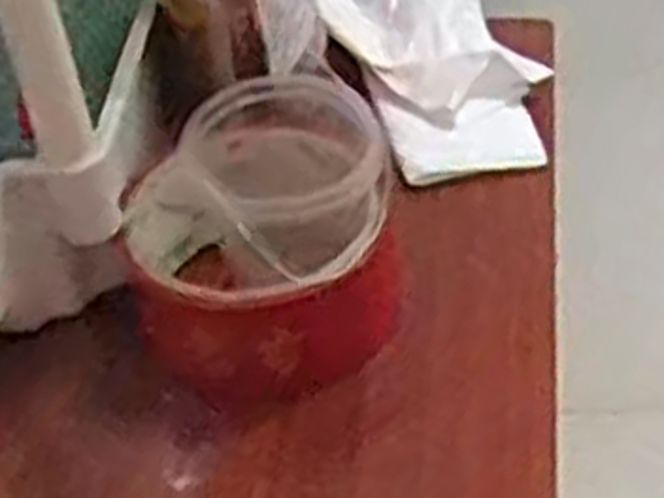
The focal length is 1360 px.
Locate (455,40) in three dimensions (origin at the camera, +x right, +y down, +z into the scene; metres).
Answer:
(0.053, -0.089, 0.577)

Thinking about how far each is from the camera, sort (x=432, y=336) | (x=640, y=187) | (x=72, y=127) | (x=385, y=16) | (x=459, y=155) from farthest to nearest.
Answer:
(x=640, y=187), (x=385, y=16), (x=459, y=155), (x=432, y=336), (x=72, y=127)

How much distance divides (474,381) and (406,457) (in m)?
0.037

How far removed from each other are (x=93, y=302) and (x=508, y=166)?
16.6 centimetres

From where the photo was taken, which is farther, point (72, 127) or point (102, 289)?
point (102, 289)

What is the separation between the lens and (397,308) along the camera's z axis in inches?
18.59

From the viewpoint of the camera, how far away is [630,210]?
201.6 centimetres

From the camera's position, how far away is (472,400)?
0.448m

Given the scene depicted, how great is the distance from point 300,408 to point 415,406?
3.8cm

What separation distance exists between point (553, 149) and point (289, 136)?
0.112m

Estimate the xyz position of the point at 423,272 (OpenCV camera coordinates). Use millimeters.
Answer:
(33, 8, 484)

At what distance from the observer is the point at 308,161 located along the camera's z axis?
19.25 inches

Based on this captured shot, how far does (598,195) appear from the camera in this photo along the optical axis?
2.025 m

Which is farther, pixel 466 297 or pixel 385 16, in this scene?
pixel 385 16

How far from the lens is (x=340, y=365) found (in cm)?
45.7

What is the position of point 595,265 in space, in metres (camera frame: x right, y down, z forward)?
(0.394, 0.024, 2.007)

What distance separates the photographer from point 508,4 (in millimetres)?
2587

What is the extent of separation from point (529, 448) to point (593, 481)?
102.2 cm

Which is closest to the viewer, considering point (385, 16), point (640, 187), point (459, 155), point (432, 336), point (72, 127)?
point (72, 127)

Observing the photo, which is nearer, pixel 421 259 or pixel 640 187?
pixel 421 259

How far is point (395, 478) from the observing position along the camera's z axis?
1.410ft

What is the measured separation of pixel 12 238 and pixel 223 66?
0.300 feet

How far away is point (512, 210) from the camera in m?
0.509
